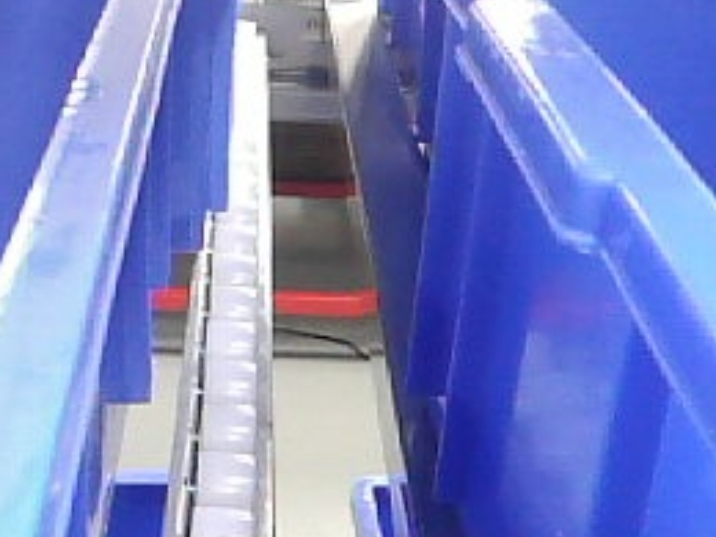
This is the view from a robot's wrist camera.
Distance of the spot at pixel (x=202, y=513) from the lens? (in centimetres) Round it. 51 centimetres
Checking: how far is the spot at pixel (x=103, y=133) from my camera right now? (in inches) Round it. 12 inches
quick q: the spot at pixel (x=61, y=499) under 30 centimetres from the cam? yes
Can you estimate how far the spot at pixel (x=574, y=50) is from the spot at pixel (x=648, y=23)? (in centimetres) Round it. 17 centimetres
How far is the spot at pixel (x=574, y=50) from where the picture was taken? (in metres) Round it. 0.33 metres
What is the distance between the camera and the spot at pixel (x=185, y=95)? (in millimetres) 534 millimetres
